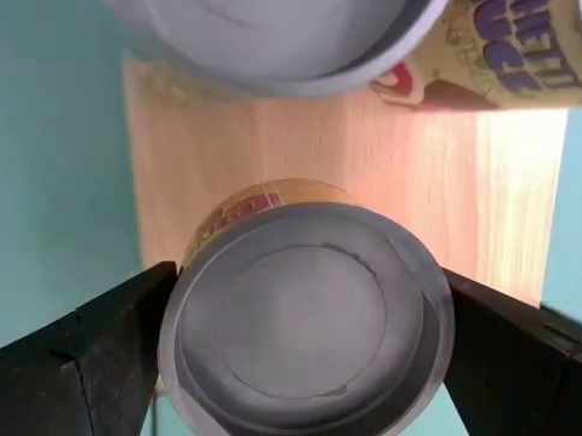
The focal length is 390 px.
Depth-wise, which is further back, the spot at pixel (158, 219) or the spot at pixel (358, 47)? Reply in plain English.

Of the pair the spot at pixel (158, 219) and the spot at pixel (358, 47), the one farther out is the spot at pixel (158, 219).

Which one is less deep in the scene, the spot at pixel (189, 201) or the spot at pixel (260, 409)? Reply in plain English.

Looking at the spot at pixel (189, 201) and the spot at pixel (260, 409), what sits nearer the lens is the spot at pixel (260, 409).

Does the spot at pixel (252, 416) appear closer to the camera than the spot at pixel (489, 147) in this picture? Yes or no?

yes

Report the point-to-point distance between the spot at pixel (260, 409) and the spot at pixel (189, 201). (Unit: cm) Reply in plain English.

The vector from the spot at pixel (260, 409) to the spot at pixel (189, 201) has a length of 8.1 cm.

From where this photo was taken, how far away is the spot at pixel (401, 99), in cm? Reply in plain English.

Looking through the camera, the spot at pixel (401, 99) is about 15.0 cm away.

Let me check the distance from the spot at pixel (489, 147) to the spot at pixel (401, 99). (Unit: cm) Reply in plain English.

A string stretched from the spot at pixel (489, 147) to the spot at pixel (401, 99) would measure 5.8 cm.

